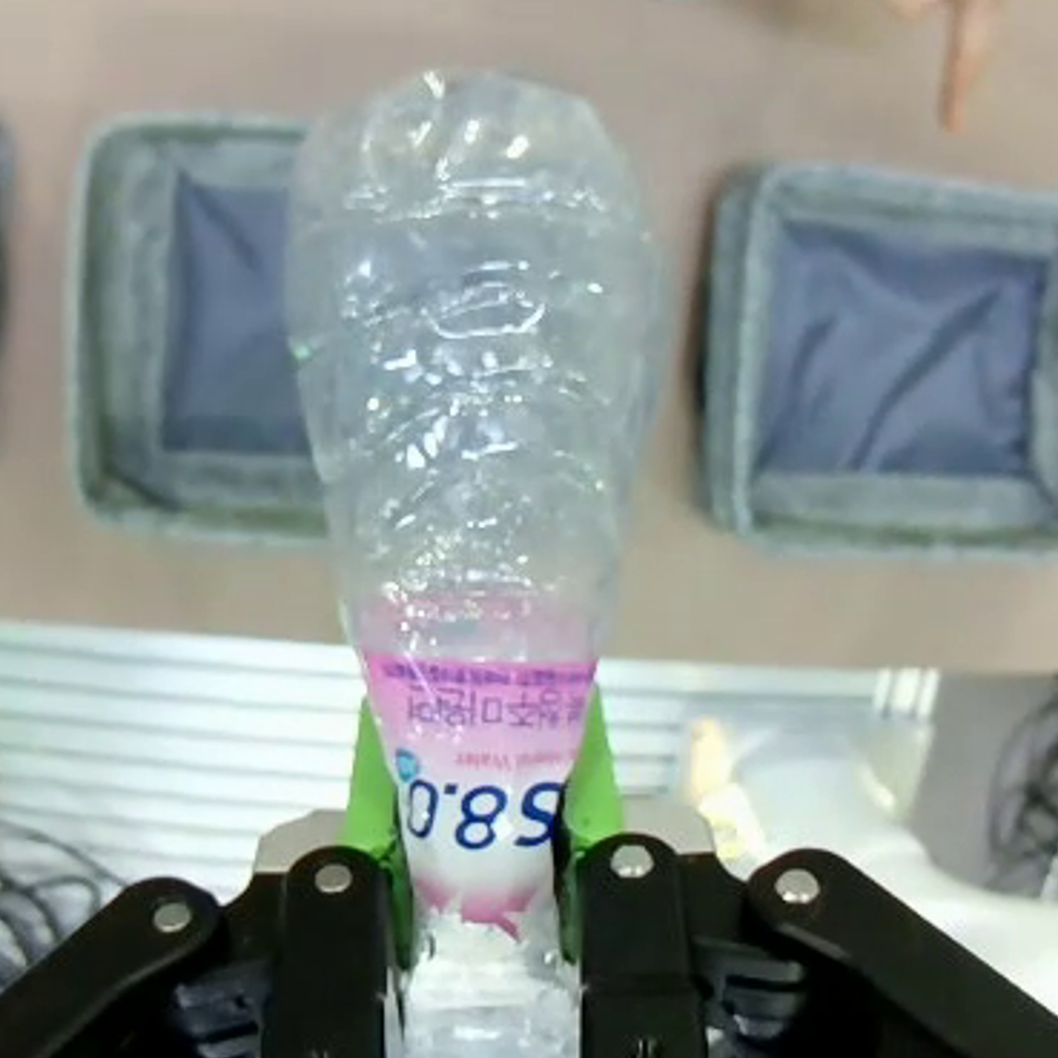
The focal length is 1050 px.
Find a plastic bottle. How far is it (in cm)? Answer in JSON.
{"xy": [477, 273], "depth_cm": 12.4}
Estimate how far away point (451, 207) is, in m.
0.125
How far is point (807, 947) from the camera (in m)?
0.092
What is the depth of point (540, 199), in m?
0.125
